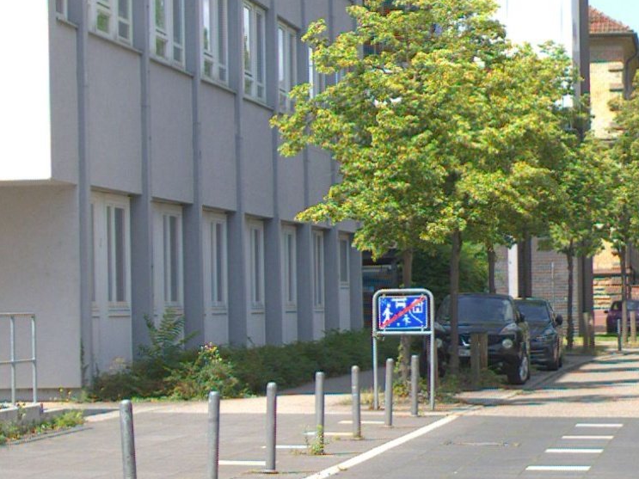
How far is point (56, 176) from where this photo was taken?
4088 cm

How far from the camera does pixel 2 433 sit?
94.7 ft

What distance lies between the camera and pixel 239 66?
180 feet

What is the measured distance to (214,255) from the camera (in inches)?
2036

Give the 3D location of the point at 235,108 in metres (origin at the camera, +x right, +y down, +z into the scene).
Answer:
(-1.54, -2.36, 53.61)

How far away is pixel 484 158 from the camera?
4839cm

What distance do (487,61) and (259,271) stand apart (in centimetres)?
1663

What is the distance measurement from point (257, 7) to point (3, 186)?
14.6 m

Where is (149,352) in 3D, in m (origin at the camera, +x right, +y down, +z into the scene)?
(-2.43, 1.60, 42.10)

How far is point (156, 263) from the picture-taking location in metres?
47.1

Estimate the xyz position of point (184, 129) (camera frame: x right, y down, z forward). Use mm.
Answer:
(-2222, -1792, 48536)

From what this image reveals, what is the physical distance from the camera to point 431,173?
3964 cm

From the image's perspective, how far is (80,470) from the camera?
24.6m

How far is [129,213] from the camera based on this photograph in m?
45.1
